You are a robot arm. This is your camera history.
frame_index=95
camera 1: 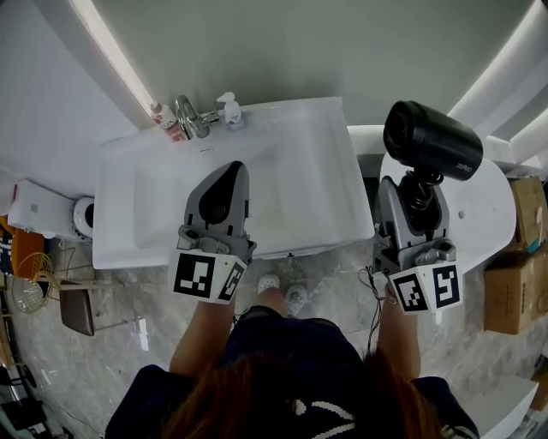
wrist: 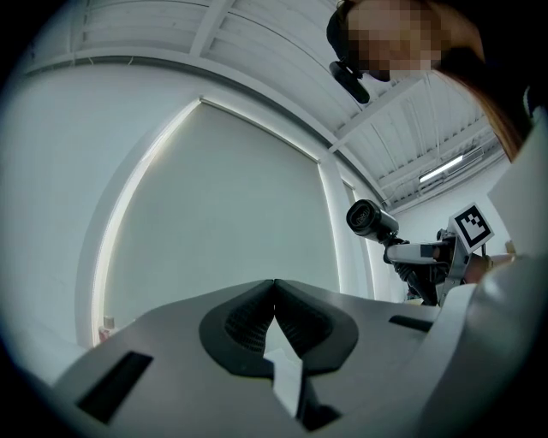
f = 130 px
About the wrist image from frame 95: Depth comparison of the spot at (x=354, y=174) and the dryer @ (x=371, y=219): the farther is the spot at (x=354, y=174).
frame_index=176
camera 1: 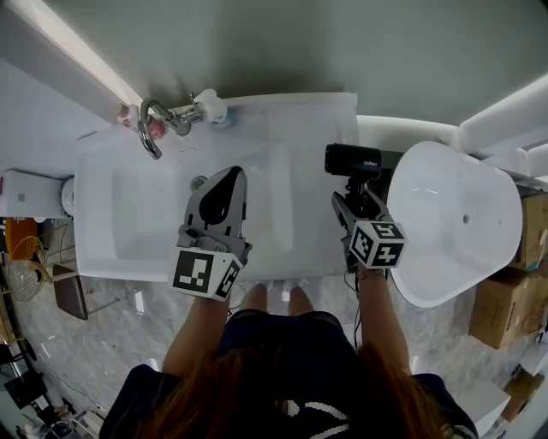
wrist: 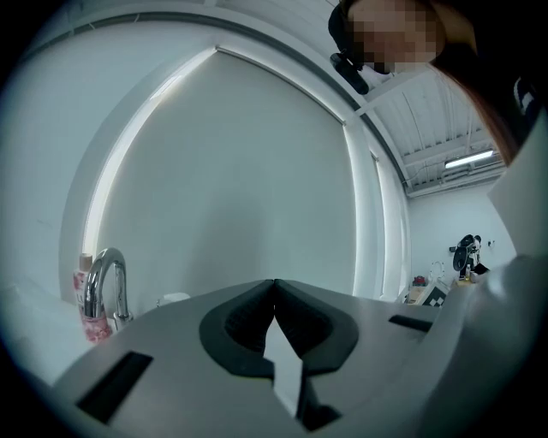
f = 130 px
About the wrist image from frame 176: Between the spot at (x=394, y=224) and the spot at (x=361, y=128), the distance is 1.5 m.
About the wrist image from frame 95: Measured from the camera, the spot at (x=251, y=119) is 1.2 m away.
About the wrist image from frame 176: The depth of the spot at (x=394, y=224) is 1.6 m.
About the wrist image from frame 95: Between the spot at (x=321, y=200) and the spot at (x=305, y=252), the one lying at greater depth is the spot at (x=321, y=200).
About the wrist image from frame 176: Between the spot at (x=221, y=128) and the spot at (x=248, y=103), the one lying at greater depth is the spot at (x=248, y=103).
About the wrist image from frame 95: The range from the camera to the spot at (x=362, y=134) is 1.6 m.
